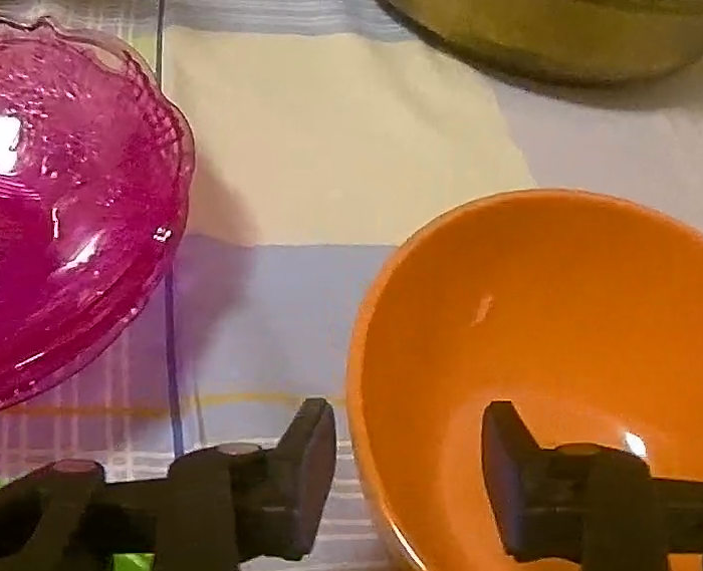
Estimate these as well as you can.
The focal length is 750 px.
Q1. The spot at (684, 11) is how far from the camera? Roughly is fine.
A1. Somewhere near 0.34m.

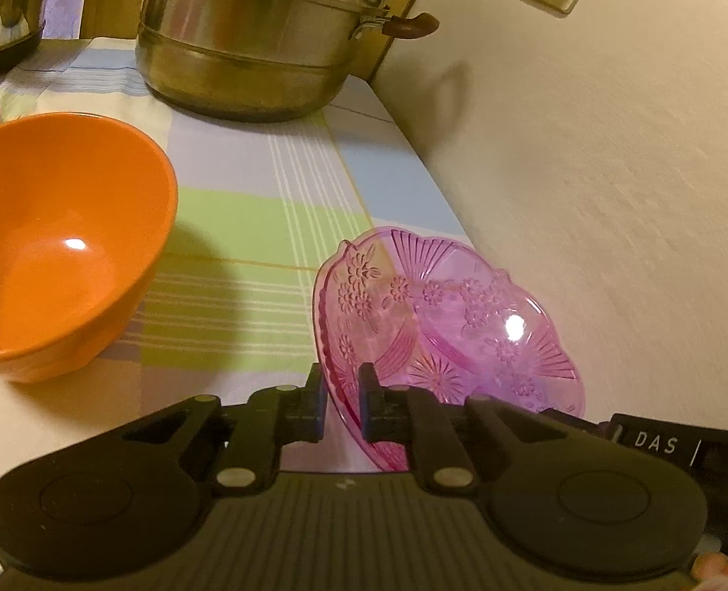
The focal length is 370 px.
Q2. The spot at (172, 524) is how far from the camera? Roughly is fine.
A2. Somewhere near 0.04m.

